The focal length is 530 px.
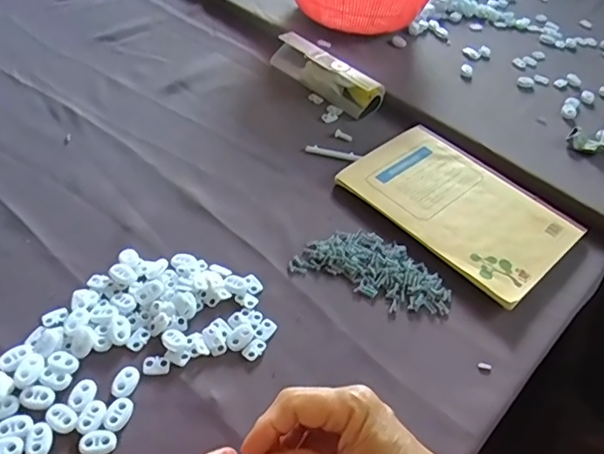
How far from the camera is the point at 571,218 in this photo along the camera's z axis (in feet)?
1.741

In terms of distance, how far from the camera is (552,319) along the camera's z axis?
460 millimetres

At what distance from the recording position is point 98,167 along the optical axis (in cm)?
53.0

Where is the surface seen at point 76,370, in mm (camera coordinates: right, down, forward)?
(-160, 102, 376)

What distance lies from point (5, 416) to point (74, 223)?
0.595 feet

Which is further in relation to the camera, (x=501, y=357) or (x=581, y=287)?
(x=581, y=287)

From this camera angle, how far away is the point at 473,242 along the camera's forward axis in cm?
48.8

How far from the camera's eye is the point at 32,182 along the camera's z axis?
0.508 metres

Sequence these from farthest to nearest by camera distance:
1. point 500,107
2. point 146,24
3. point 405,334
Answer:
point 146,24, point 500,107, point 405,334

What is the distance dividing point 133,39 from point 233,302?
447mm

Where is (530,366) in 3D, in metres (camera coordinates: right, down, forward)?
(0.181, 0.111, 0.420)

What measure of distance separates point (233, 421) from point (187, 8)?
63.8 cm

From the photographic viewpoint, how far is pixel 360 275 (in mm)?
462

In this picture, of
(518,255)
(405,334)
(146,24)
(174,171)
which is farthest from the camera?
(146,24)

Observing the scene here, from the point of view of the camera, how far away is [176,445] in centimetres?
34.7

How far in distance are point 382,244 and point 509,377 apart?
153mm

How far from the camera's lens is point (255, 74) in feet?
2.241

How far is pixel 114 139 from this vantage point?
1.855ft

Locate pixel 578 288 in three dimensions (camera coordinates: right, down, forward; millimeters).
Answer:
(253, 56, 486)

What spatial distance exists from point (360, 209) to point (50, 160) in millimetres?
315

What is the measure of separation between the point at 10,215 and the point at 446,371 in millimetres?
398

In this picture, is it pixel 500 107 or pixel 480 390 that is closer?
pixel 480 390

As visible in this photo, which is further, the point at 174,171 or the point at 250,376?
the point at 174,171
